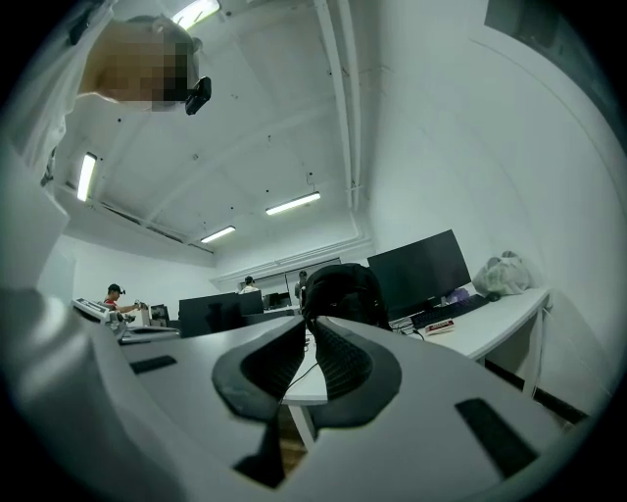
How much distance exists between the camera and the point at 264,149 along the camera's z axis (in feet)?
6.87

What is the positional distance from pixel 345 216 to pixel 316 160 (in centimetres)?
167.4

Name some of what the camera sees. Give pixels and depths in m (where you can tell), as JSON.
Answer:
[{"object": "long white table", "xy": [490, 329]}, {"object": "black flat monitor", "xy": [420, 271], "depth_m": 0.781}, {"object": "black fabric backpack", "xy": [343, 289], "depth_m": 0.527}]

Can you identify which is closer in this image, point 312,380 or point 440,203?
point 312,380

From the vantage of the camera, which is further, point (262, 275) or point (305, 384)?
point (262, 275)

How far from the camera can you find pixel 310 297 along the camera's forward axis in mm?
544

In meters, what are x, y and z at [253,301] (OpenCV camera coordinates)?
(-0.551, 0.482, 1.249)

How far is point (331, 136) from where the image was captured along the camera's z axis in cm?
212.7

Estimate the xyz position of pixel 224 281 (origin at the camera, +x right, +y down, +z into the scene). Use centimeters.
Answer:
(-299.4, 112.4, 448.3)

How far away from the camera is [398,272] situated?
2.701 ft

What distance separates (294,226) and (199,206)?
247.2 centimetres

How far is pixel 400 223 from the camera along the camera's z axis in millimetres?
1924

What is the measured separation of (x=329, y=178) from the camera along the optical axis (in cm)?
306.5

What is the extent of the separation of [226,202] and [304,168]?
1.91m

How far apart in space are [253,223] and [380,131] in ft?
12.10

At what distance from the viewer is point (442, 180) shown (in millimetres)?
893

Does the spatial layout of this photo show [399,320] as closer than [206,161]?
Yes

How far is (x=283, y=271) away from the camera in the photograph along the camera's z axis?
13.904 feet
